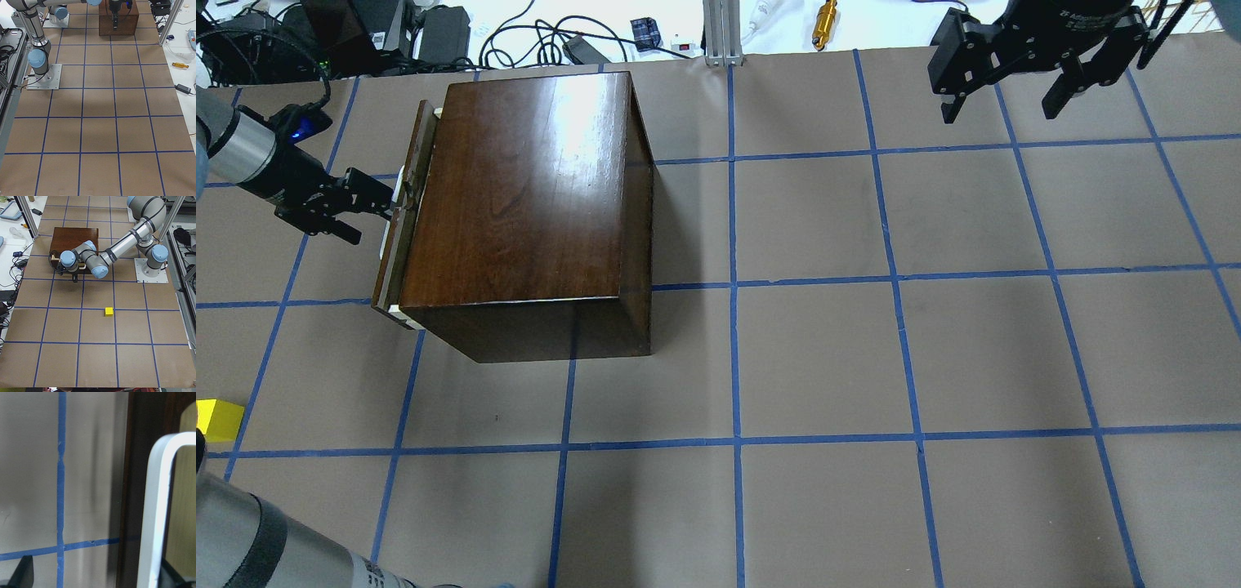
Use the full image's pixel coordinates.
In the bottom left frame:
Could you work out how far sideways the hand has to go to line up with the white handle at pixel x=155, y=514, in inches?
1.9 to the right

